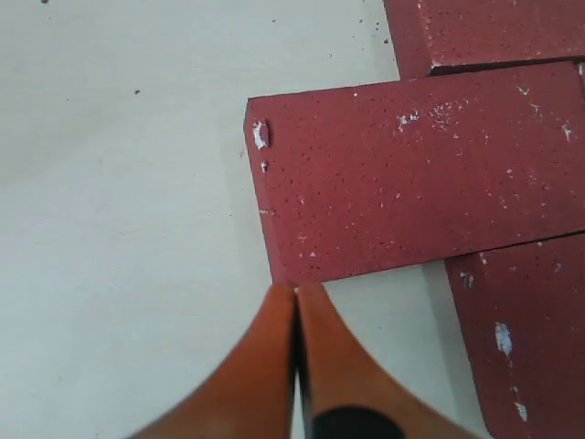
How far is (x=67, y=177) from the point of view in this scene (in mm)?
302

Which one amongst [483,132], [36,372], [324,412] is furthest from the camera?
[483,132]

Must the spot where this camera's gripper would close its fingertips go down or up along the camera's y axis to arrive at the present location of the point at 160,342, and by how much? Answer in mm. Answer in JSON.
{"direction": "down", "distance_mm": 59}

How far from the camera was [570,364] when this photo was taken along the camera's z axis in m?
0.273

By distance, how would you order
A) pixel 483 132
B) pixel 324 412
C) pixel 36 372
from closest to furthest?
pixel 324 412, pixel 36 372, pixel 483 132

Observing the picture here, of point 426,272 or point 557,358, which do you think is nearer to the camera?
point 557,358

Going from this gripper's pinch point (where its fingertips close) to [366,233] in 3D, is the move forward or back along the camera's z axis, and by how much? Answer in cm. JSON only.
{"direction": "forward", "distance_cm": 15.5}

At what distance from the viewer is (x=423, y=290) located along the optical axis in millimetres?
321

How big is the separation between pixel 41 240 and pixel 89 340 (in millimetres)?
71

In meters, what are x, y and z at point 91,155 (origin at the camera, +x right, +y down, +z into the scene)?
(-0.136, -0.030, 0.308)

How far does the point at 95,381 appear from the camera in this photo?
0.276 meters

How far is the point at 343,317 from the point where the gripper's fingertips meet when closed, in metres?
0.198

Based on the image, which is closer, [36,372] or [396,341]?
[36,372]

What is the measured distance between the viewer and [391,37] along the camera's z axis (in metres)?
0.360

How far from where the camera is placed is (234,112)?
332 millimetres

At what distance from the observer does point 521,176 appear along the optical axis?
302 millimetres

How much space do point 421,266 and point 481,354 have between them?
0.220 feet

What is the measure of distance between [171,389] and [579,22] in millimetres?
387

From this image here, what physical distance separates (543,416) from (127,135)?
0.316 meters

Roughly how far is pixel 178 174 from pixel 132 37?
11.0 cm

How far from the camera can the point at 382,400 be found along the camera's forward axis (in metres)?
0.067

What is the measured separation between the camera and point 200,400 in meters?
0.068

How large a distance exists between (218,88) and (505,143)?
0.205 metres

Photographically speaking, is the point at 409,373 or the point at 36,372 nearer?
the point at 36,372

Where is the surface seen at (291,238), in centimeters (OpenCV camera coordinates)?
(0.0, 2.3, 26.7)

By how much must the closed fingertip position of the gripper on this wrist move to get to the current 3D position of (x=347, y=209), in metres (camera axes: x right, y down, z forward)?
(0.033, -0.025, 0.157)

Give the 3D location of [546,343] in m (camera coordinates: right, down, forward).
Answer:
(0.154, 0.087, 0.274)
